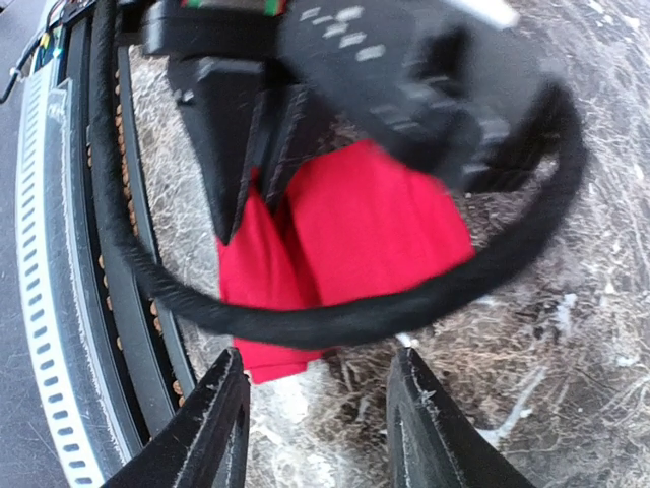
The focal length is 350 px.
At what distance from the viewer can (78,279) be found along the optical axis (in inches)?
6.84

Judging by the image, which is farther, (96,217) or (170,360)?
(96,217)

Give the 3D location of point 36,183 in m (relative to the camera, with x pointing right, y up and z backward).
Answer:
(-0.207, 0.045, -0.199)

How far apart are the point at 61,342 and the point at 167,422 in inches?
3.39

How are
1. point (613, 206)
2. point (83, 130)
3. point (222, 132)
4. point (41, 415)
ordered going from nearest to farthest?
point (222, 132), point (613, 206), point (41, 415), point (83, 130)

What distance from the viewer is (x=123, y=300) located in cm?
16.7

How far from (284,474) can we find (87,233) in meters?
0.17

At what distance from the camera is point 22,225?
7.61 inches

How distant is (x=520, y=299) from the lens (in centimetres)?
13.2

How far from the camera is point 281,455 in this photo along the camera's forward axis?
0.449 ft

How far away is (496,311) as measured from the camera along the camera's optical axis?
0.13 metres

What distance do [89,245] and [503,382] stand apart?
0.756 feet

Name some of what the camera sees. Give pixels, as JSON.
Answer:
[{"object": "black braided cable", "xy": [335, 320]}]

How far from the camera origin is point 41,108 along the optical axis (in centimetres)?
21.9

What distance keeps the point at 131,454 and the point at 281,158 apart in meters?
0.17

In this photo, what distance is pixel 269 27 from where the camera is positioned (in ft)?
0.28

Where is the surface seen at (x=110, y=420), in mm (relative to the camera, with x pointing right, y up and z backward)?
(-112, -96, -151)

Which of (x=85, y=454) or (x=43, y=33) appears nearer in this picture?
(x=85, y=454)
